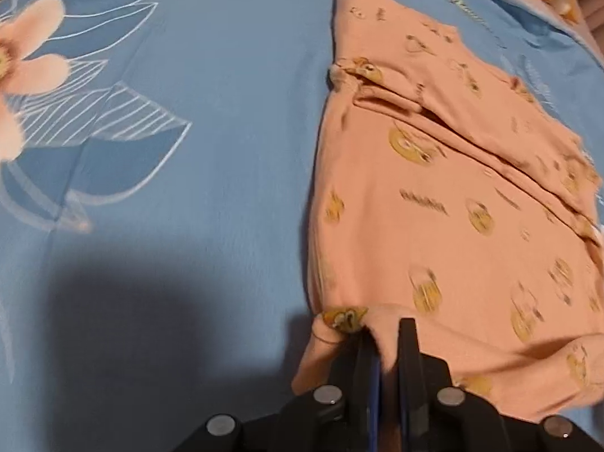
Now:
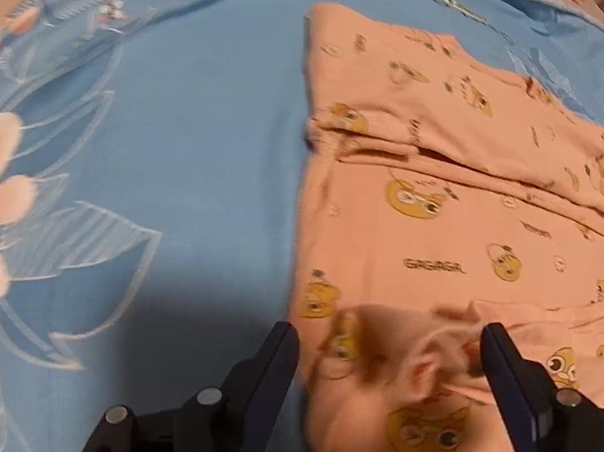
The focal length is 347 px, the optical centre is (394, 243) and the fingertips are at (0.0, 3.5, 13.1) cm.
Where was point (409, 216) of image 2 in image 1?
[406, 159]
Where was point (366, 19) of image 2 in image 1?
out of view
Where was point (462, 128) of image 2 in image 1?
[458, 99]
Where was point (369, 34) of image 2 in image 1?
[389, 9]
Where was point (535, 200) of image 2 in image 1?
[509, 175]
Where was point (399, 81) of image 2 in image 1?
[412, 50]
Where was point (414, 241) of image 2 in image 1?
[408, 179]
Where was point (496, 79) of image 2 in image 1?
[488, 72]
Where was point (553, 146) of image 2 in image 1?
[529, 137]
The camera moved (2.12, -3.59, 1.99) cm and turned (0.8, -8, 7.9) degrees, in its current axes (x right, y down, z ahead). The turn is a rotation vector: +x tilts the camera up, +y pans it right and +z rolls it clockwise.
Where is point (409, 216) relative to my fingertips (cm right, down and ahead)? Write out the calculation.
Match in image 1: (406, 159)
Lens distortion: small
With the camera's turn undone = (406, 159) rotated by (-0.8, 8, -7.9) degrees = (443, 159)
Shift in y = 159 - 216 = -57 px
Pixels from centre = 159 - 243 = -84 px
Depth = (focal length * move down - pixels from centre * move ahead) / shift = (347 * (-3.59) - (-84) * 1.99) / (-57) = (-1245.73 - (-167.16)) / (-57) = -1078.57 / (-57) = 18.9 cm
Right of the camera = (x - centre x) * depth / focal length = (409 - 394) * 18.9 / 347 = 0.8 cm
Down from the camera = (y - centre y) * depth / focal length = (216 - 243) * 18.9 / 347 = -1.5 cm
From the fingertips = (right, down, depth) - fingertips = (0.8, -1.5, 18.9) - (0.0, 3.5, 13.1) = (0.8, -5.0, 5.8) cm
Is that point where the fingertips would close? no
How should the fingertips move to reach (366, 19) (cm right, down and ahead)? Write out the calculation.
Match in image 1: out of view, so can't triangulate
Depth by eye: about 23.1 cm
Right of the camera: about -2.2 cm
Down from the camera: about -17.6 cm
From the fingertips = (right, down, depth) - fingertips = (-2.2, -17.6, 23.1) - (0.0, 3.5, 13.1) = (-2.2, -21.1, 10.0) cm
Is that point where the fingertips would close? no
